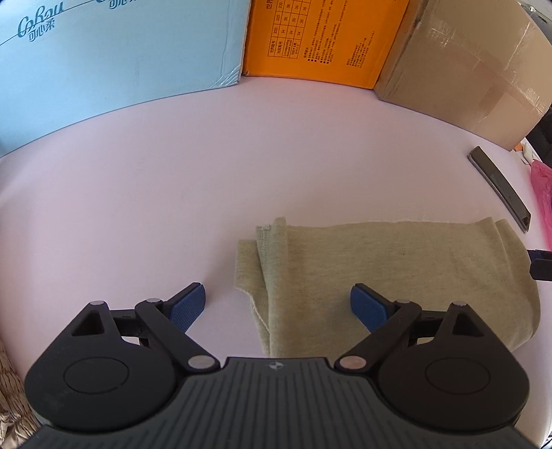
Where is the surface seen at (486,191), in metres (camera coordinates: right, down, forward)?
(0.311, -0.051, 0.289)

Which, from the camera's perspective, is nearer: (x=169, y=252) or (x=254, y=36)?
(x=169, y=252)

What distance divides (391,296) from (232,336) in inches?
4.68

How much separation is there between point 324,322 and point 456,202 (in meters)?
0.231

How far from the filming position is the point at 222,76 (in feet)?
0.874

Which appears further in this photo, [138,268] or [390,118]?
[390,118]

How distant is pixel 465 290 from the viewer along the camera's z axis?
0.626ft

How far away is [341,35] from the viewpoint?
26.2 centimetres

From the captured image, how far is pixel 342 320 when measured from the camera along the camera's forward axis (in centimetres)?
15.6

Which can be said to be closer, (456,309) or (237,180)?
(456,309)

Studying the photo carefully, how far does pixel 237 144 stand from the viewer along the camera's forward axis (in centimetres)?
23.7

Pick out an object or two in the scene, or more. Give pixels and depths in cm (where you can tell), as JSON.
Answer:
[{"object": "orange box", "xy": [321, 38], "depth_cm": 26.5}, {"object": "pink table", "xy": [207, 165], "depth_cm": 21.8}, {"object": "beige knitted garment", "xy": [386, 266], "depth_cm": 19.1}, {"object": "pink bag", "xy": [542, 186]}, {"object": "blue box", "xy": [114, 58], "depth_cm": 18.3}, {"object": "quilted tan jacket", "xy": [10, 387]}]

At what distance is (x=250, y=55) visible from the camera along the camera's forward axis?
27.8 cm

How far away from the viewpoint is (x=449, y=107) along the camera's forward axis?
327 millimetres

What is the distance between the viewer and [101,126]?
0.737ft

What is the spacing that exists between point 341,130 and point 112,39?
0.268 meters

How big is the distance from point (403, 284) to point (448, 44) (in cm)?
32.1

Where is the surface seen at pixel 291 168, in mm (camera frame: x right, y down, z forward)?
(13, -53, 232)
